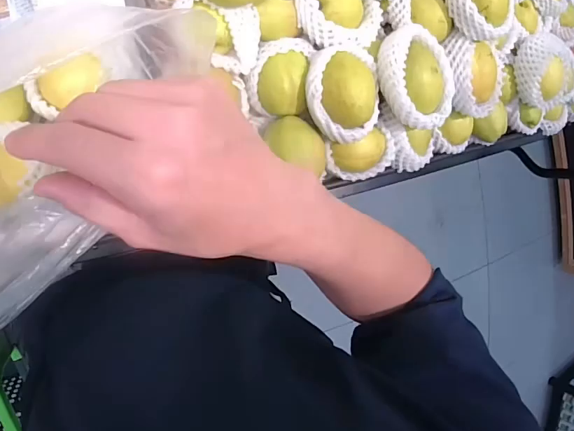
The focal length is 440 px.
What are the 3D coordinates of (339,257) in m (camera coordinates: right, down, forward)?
(0.033, 0.026, 0.265)

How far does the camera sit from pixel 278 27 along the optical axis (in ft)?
1.28

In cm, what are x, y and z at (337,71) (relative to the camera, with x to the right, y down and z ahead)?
(5.1, -12.9, 38.3)

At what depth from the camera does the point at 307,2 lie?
1.248ft

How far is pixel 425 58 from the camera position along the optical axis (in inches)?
15.67

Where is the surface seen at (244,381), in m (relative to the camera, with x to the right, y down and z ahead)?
(-0.024, 0.110, 0.275)

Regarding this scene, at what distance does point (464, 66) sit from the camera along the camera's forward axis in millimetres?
422

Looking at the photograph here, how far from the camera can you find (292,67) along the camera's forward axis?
0.40 meters

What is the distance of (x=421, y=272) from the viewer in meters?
0.34

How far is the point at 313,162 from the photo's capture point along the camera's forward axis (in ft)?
1.36

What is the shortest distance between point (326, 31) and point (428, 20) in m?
0.12

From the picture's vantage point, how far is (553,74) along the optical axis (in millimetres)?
476

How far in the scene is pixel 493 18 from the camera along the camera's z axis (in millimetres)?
378
